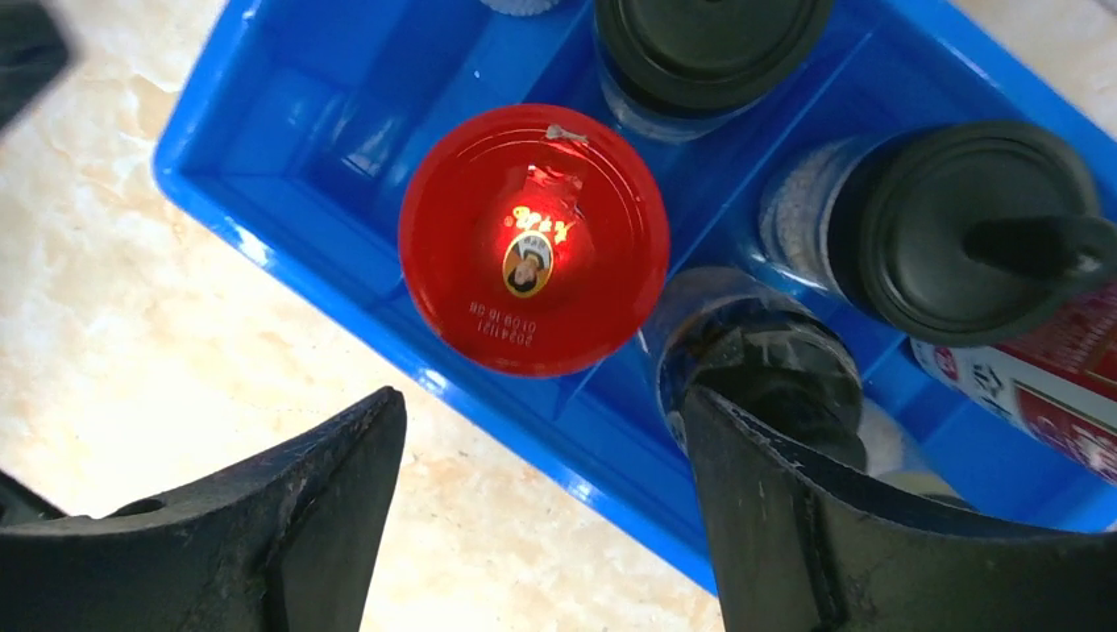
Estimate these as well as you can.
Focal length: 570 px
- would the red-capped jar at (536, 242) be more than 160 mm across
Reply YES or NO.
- NO
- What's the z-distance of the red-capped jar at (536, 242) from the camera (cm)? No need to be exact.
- Around 13 cm
